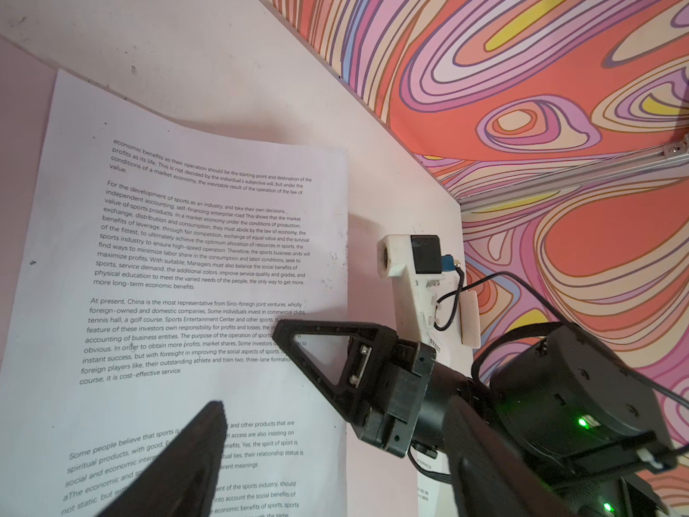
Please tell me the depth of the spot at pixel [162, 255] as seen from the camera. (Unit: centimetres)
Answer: 21 centimetres
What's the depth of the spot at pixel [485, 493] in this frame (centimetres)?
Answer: 8 centimetres
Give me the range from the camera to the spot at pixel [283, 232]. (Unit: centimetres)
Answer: 26 centimetres
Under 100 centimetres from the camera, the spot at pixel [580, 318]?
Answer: yes
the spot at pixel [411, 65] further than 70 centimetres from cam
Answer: no
